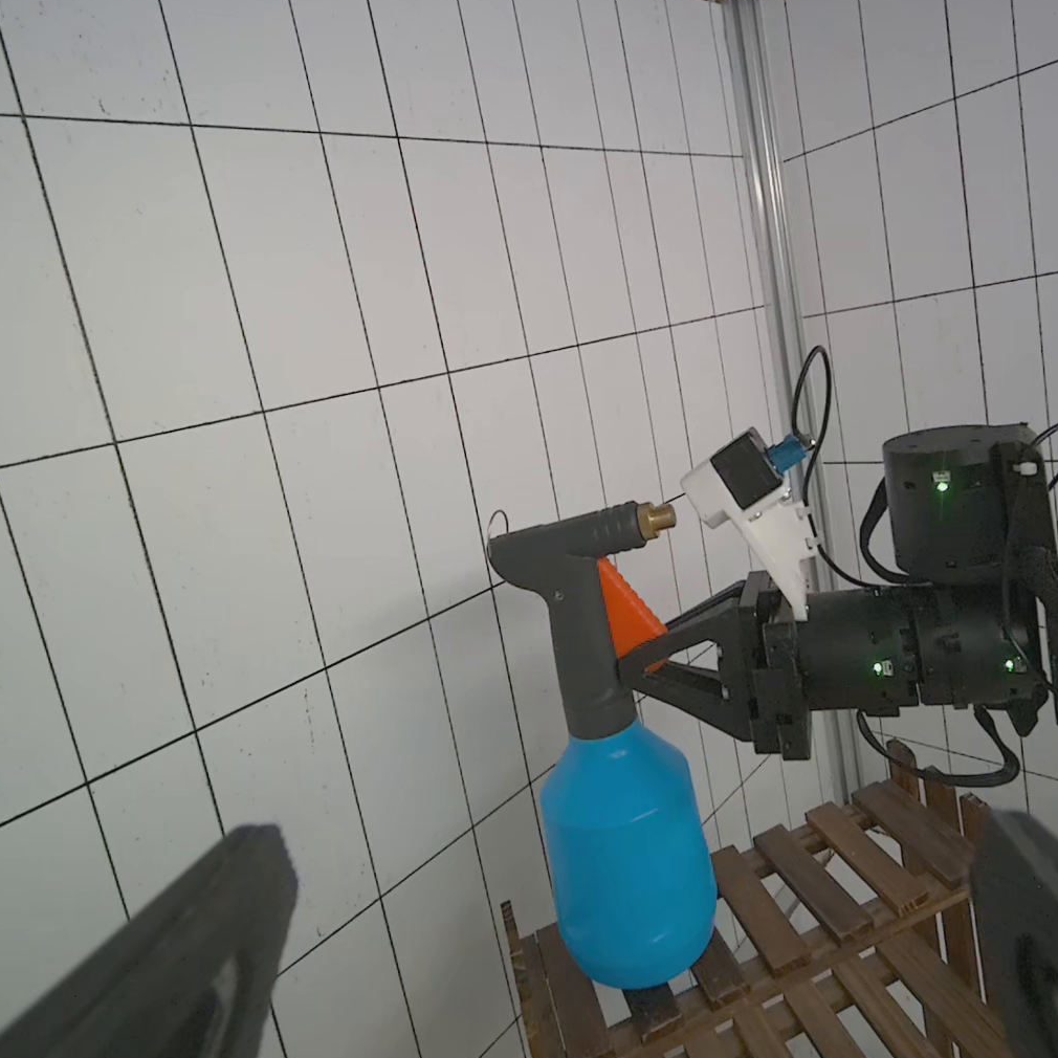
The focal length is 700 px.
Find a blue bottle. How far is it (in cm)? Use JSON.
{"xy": [632, 861], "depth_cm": 36.6}
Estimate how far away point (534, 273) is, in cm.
57.2
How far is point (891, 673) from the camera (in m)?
0.298
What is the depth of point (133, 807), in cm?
37.3
